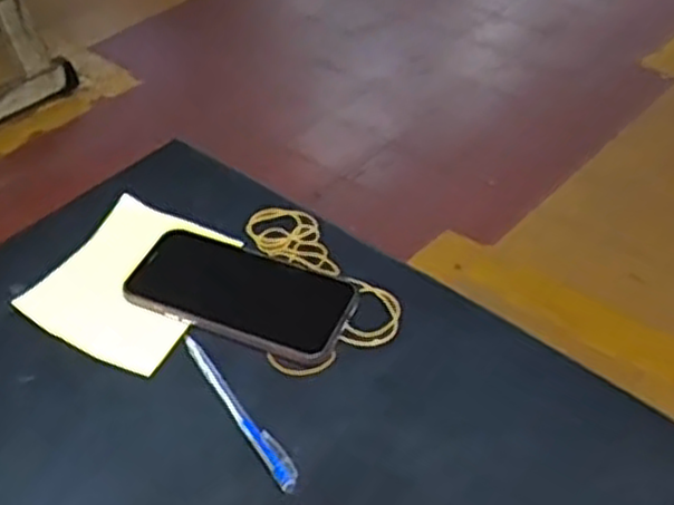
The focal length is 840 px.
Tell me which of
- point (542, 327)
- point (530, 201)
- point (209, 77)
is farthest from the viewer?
point (209, 77)

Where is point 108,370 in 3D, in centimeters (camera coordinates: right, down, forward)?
(-15.2, 7.9, 54.2)

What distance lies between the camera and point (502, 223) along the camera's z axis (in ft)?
6.589

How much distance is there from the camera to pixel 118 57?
2.187 meters

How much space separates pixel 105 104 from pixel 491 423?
1.818 m

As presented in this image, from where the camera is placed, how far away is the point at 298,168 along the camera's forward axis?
1.976 metres

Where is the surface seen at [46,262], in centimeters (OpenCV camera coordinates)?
(-21.8, 0.7, 60.7)

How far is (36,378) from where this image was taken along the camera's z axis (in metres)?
0.532

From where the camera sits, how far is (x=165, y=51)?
2.210m

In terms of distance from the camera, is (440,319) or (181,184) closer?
(440,319)

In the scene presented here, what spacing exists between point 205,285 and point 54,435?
0.151 meters

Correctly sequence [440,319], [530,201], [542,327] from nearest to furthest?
[440,319]
[542,327]
[530,201]

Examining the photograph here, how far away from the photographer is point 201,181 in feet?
2.249

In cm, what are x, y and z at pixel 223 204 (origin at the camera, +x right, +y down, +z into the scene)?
(-9.2, -3.8, 66.8)

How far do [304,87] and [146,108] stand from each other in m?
0.416

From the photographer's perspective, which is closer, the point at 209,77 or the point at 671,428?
the point at 671,428

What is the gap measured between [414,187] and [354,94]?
336 mm

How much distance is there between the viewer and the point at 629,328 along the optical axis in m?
1.587

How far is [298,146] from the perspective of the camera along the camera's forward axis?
7.129 feet

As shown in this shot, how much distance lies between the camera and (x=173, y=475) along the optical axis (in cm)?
49.0

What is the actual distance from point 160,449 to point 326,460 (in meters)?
0.103

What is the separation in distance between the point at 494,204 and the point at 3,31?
121.5 cm

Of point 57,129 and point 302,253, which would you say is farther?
point 57,129
